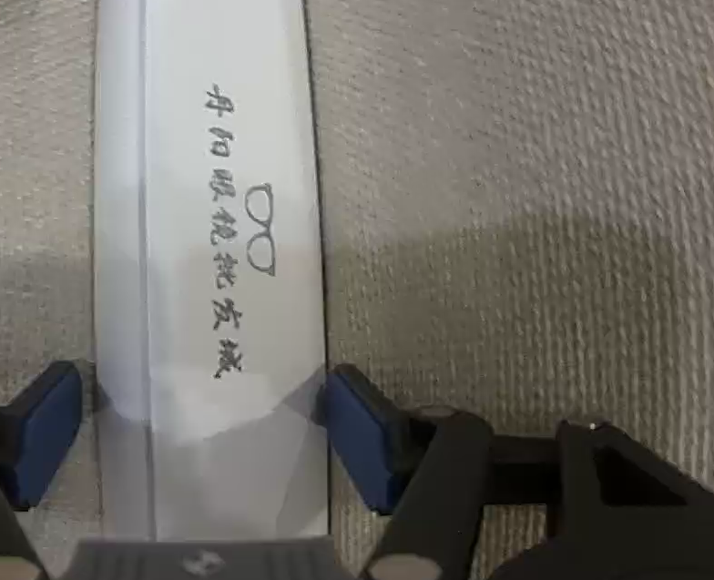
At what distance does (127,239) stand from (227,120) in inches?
1.37

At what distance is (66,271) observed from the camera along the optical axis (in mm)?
145

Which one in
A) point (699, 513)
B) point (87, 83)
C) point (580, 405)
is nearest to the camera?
point (699, 513)

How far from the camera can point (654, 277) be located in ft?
0.339

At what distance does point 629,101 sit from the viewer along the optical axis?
0.105 metres

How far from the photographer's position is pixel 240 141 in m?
0.141

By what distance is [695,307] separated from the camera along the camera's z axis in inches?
3.87

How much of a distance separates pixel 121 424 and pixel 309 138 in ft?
0.246

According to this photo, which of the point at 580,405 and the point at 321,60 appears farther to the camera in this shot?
the point at 321,60

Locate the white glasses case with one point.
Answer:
[214, 185]

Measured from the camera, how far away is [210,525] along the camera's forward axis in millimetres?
122

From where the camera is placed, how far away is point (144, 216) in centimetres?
12.9

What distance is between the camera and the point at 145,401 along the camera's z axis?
0.117 metres

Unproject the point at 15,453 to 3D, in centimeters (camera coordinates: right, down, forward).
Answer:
(-4.8, 2.5, 8.7)

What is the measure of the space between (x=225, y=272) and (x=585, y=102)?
2.94 inches

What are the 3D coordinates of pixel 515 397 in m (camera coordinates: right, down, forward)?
(0.030, 0.020, 0.124)

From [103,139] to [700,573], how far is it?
138mm

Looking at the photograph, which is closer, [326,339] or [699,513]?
[699,513]
